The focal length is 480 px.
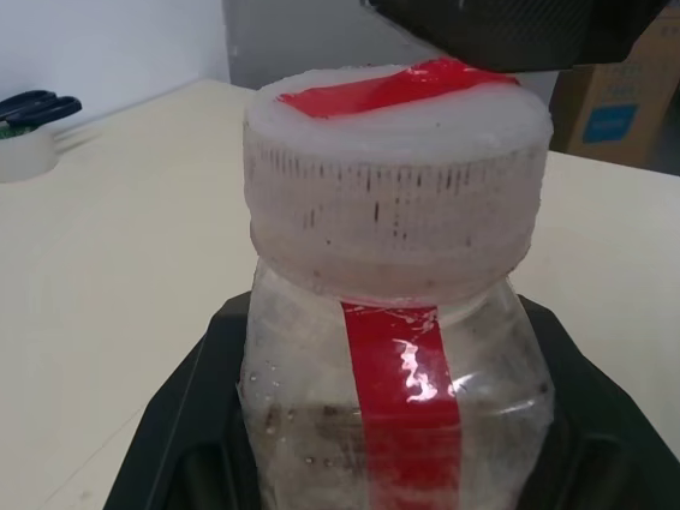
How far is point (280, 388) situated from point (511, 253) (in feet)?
0.114

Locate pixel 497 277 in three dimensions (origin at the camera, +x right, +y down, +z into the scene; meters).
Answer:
(0.021, 0.003, 0.064)

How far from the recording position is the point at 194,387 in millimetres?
65

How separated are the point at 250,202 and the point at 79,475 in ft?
0.829

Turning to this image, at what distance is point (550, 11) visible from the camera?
0.073 metres

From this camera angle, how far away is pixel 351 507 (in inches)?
2.52

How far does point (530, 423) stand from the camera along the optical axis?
0.200 feet

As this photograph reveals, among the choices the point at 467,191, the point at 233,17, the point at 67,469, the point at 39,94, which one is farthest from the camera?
the point at 233,17

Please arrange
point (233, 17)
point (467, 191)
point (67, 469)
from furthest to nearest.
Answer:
point (233, 17)
point (67, 469)
point (467, 191)

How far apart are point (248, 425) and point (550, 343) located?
0.147 ft

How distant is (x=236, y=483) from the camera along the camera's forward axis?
62 mm

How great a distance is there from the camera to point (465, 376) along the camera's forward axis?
6.0 centimetres

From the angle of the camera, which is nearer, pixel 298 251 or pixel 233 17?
pixel 298 251

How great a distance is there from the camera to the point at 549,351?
6.9 centimetres

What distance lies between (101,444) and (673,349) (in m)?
0.369

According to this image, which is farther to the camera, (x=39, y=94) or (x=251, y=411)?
(x=39, y=94)

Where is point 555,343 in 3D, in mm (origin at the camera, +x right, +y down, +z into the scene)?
(32, 13, 70)

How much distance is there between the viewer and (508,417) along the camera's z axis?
6.0 cm

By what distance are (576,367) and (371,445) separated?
31 millimetres

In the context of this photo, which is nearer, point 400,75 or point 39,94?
point 400,75

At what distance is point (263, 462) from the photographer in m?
0.064

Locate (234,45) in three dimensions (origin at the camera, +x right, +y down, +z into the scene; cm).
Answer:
(-18.6, -37.6, 84.5)

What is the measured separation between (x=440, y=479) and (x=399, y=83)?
0.054 m
